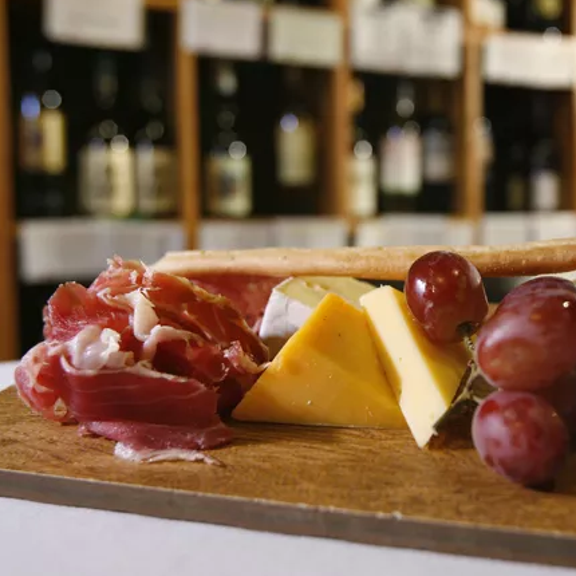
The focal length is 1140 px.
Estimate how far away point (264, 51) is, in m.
2.089
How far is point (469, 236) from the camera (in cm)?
238.9
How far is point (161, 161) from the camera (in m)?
2.007
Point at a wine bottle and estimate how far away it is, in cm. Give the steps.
Pixel: (42, 142)
Endpoints: (40, 47), (43, 216)
Apparent size = sqrt((43 - 40)^2 + (216 - 47)^2) = 169 px
Actual size: about 29.0 cm
Distance = focal length * actual size / apparent size = 1140 * 29.0 / 169 = 195.6 cm
